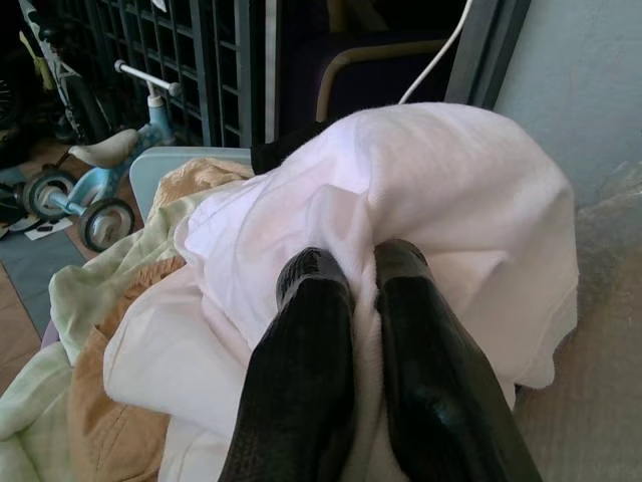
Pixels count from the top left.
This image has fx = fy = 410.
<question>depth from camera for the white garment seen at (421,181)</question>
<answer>0.098 meters</answer>
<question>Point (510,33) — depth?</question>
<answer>0.686 meters</answer>
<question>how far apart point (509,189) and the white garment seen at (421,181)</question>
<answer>0.029 meters</answer>
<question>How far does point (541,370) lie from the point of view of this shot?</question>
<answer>0.137 meters</answer>
